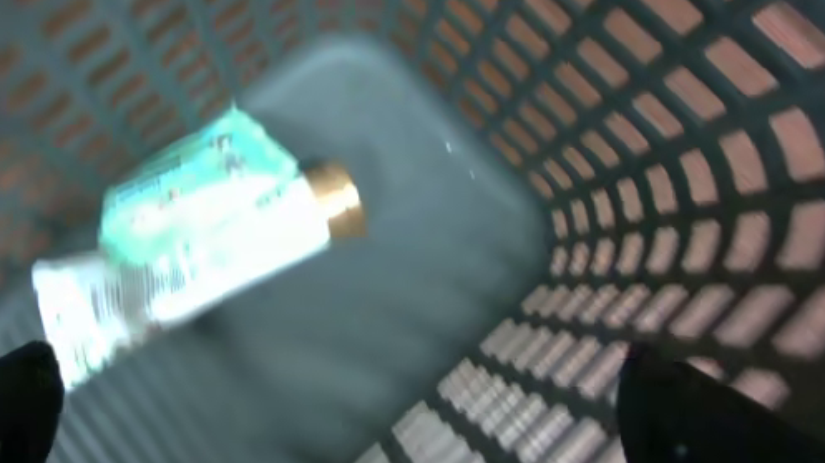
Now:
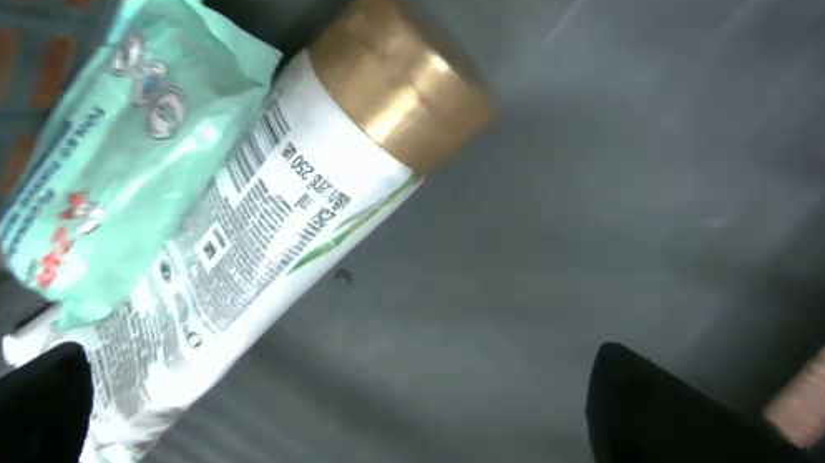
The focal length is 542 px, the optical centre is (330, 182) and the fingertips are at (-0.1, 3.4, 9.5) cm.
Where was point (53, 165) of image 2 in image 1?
[165, 170]
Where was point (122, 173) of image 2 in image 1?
[203, 187]
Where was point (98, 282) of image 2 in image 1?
[155, 239]
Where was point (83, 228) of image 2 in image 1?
[171, 206]
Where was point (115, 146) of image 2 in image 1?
[204, 175]
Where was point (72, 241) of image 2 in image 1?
[162, 209]
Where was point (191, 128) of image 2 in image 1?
[249, 180]
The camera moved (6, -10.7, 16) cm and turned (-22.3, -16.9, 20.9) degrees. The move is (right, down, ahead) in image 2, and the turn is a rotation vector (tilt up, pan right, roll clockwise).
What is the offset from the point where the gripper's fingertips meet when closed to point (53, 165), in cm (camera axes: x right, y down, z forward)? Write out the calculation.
Match in image 1: (165, 170)
Lens distortion: small
Corrected for the turn = (165, 170) rotated by (22.3, 16.9, -20.9) degrees = (290, -11)
Parallax in x = 290 - 53 = 237 px
Pixels from centre = 290 - 330 = -40 px
Depth = (focal length * move right - pixels from centre * move ahead) / parallax = (542 * 6 - (-40) * 16) / 237 = (3252 - (-640)) / 237 = 3892 / 237 = 16.4 cm
Right of the camera = (x - centre x) * depth / focal length = (53 - 330) * 16.4 / 542 = -8.4 cm
Down from the camera = (y - centre y) * depth / focal length = (165 - 182) * 16.4 / 542 = -0.5 cm
From the fingertips = (right, down, depth) - fingertips = (-8.4, -0.5, 16.4) - (-0.1, 3.4, 9.5) = (-8.3, -3.9, 6.9) cm
Between the fingers? no
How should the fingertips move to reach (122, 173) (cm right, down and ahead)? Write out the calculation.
Match in image 1: (203, 187)
Lens distortion: small
Corrected for the turn = (203, 187) rotated by (22.3, 16.9, -20.9) degrees = (331, -10)
Parallax in x = 331 - 122 = 209 px
Pixels from centre = 331 - 330 = 1 px
Depth = (focal length * move right - pixels from centre * move ahead) / parallax = (542 * 6 - 1 * 16) / 209 = (3252 - 16) / 209 = 3236 / 209 = 15.5 cm
Right of the camera = (x - centre x) * depth / focal length = (122 - 330) * 15.5 / 542 = -5.9 cm
Down from the camera = (y - centre y) * depth / focal length = (173 - 182) * 15.5 / 542 = -0.3 cm
From the fingertips = (right, down, depth) - fingertips = (-5.9, -0.3, 15.5) - (-0.1, 3.4, 9.5) = (-5.8, -3.7, 6.0) cm
Between the fingers? no
